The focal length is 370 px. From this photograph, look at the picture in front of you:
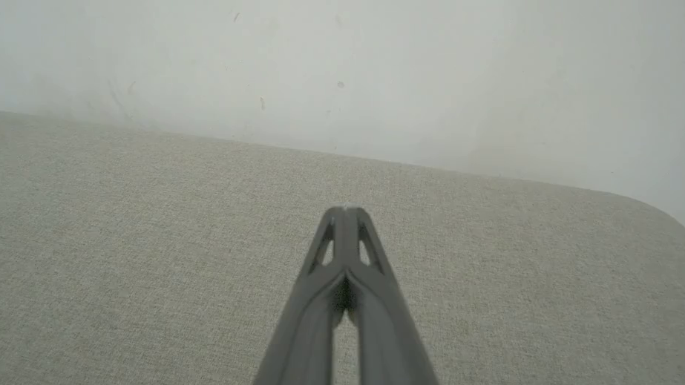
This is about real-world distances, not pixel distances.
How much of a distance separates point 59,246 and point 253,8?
38.1 cm

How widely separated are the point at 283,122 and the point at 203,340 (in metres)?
0.420

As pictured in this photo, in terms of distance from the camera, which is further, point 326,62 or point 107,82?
point 107,82

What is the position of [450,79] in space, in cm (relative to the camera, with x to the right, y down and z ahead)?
(14.9, -15.6, 50.2)

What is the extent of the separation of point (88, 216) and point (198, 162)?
0.126 metres

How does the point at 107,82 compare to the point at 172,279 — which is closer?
the point at 172,279

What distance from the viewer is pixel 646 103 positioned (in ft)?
1.519

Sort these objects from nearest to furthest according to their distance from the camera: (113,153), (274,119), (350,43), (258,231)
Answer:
1. (258,231)
2. (113,153)
3. (350,43)
4. (274,119)

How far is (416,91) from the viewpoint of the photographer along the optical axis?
52.1cm

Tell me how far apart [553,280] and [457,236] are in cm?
8.3

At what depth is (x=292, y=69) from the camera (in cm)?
54.0

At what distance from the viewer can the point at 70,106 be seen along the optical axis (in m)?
0.658

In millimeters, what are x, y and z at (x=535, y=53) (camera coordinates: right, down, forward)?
(247, -178, 462)

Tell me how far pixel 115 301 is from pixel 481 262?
27.4cm

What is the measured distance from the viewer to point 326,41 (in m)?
0.509

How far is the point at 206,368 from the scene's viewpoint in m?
0.213

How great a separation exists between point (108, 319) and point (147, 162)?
8.35 inches

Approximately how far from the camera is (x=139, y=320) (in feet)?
0.770

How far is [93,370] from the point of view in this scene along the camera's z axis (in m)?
0.208

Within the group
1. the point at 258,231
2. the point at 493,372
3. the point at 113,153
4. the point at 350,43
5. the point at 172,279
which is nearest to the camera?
the point at 493,372

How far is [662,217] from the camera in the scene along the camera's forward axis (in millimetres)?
389

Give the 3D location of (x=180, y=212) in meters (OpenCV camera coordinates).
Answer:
(-0.143, 0.017, 0.326)

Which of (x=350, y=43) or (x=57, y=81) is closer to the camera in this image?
(x=350, y=43)
